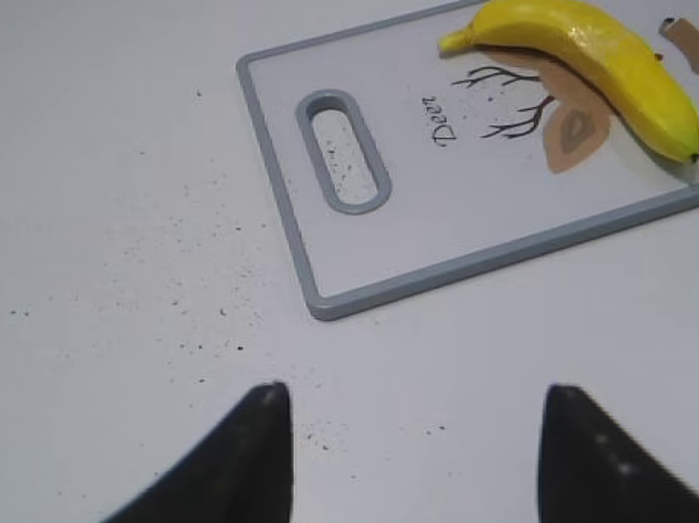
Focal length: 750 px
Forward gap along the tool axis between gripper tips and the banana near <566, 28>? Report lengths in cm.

39.2 centimeters

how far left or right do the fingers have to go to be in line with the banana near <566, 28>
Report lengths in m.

0.099 meters to the right

